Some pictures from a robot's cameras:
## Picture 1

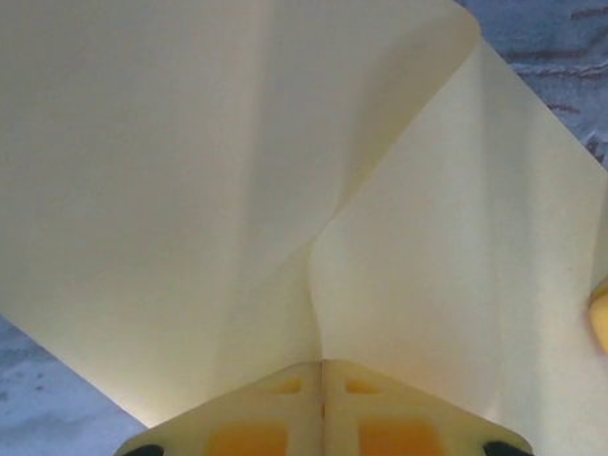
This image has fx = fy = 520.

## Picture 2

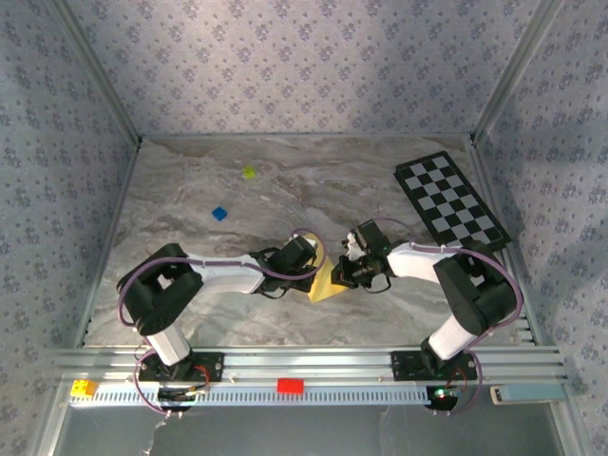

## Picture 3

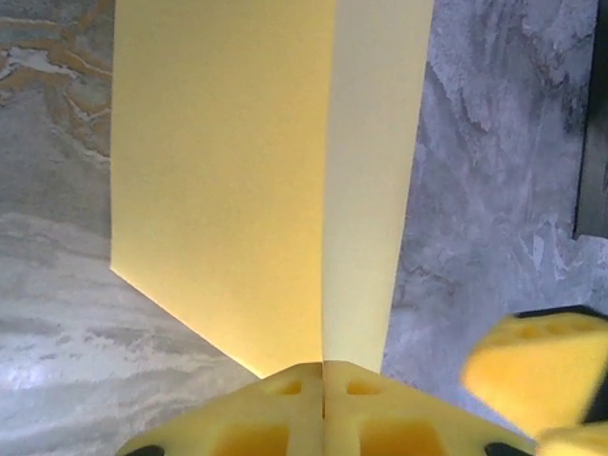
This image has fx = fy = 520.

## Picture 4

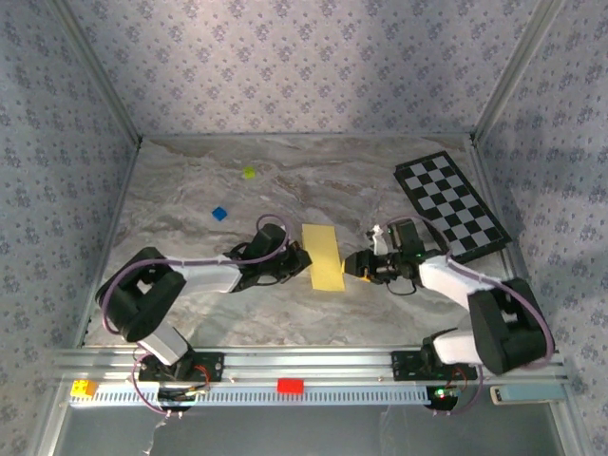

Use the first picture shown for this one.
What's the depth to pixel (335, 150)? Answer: 9.7 cm
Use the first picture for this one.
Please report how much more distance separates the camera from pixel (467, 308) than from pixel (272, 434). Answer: 3.1 cm
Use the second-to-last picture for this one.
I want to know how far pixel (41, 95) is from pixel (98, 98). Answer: 1.1 cm
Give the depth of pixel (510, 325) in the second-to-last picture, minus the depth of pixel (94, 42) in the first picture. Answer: 11.9 cm
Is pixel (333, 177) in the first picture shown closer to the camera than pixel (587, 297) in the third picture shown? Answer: Yes
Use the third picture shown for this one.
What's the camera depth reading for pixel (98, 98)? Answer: 10.0 cm
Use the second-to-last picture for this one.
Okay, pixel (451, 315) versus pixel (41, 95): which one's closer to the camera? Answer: Pixel (41, 95)
